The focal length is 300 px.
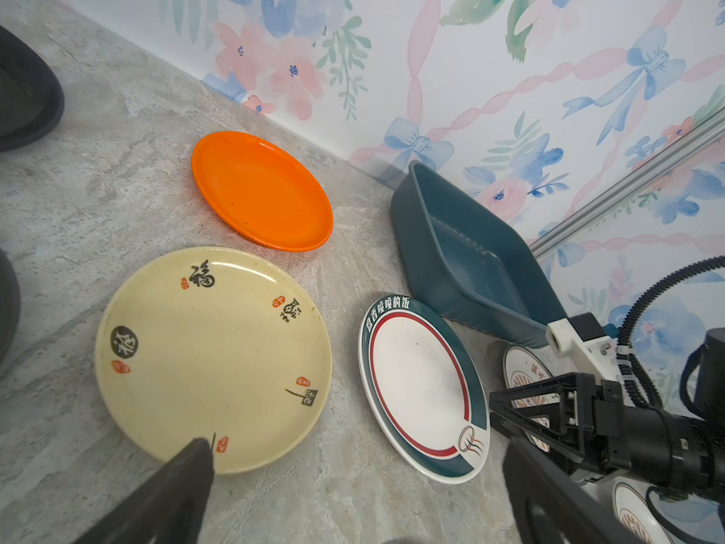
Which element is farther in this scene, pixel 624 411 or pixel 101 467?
pixel 624 411

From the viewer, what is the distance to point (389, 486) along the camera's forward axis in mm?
241

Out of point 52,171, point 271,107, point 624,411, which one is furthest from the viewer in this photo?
point 271,107

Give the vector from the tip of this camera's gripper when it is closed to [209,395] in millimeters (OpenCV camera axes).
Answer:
(-100, 23, 106)

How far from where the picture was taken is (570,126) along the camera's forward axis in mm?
588

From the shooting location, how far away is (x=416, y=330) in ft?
1.208

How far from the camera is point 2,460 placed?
134 mm

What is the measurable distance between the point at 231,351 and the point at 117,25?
1.268 ft

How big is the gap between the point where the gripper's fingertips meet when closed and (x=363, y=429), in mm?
177

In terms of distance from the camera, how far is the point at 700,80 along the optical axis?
0.564 m

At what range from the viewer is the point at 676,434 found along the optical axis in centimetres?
24.4

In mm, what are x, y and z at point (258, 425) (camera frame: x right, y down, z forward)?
(-71, 99, 206)

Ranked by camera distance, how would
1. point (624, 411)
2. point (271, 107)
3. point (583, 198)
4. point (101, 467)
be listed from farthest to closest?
point (583, 198) > point (271, 107) > point (624, 411) > point (101, 467)

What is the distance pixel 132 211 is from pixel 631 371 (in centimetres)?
45.1

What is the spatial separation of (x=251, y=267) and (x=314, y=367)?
0.315 feet

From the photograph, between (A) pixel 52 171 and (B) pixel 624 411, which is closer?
(A) pixel 52 171

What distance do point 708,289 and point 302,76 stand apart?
82.4 cm

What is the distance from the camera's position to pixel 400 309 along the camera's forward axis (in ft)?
1.170

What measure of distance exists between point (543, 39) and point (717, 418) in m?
0.487

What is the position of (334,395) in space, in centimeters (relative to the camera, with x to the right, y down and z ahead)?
(-2.4, 9.9, 25.6)

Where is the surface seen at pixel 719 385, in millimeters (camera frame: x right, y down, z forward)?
(267, 79, 226)

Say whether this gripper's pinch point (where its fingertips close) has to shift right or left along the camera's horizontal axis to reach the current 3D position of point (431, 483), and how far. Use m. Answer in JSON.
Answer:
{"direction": "right", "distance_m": 0.062}

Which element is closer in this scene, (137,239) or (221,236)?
(137,239)

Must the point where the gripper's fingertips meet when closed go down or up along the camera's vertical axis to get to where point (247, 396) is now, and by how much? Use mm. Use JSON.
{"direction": "down", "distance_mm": 29}

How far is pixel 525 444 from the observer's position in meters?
0.088

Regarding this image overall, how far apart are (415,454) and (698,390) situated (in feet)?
0.767

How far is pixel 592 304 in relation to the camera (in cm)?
73.7
